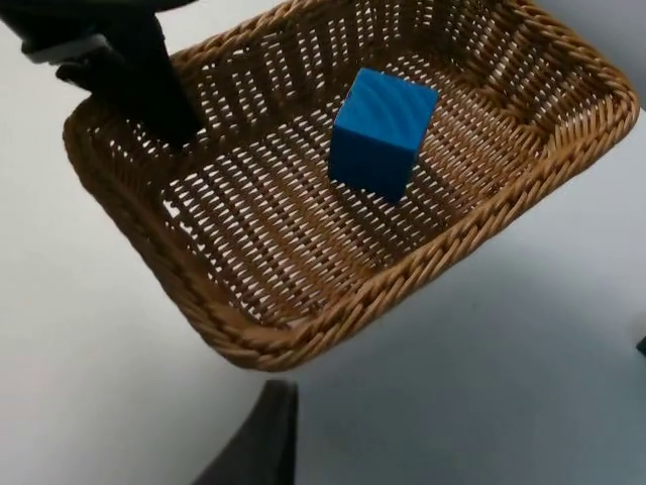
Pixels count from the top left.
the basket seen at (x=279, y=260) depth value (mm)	346
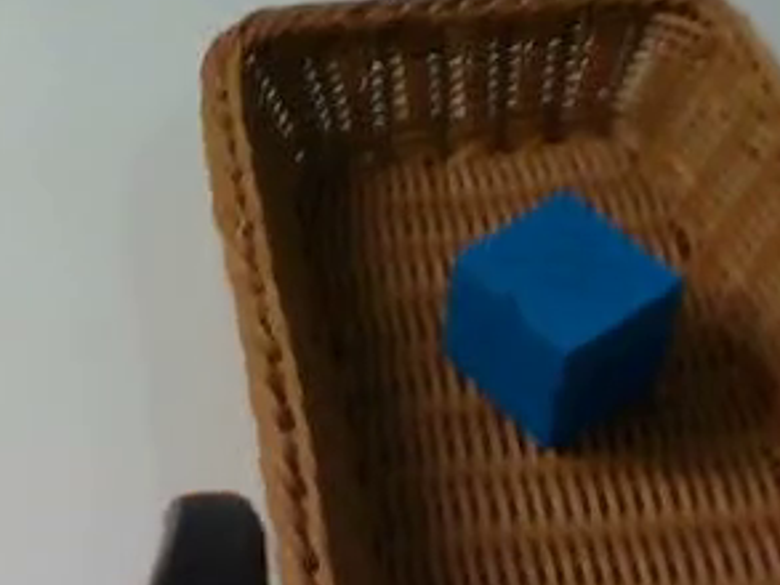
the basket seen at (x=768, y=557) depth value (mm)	488
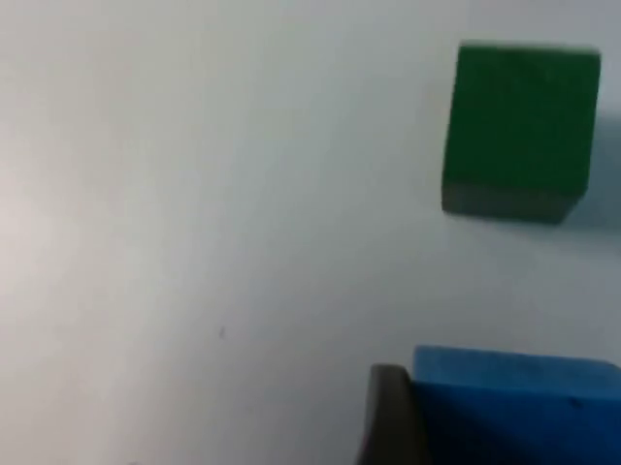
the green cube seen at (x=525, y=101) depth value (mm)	210
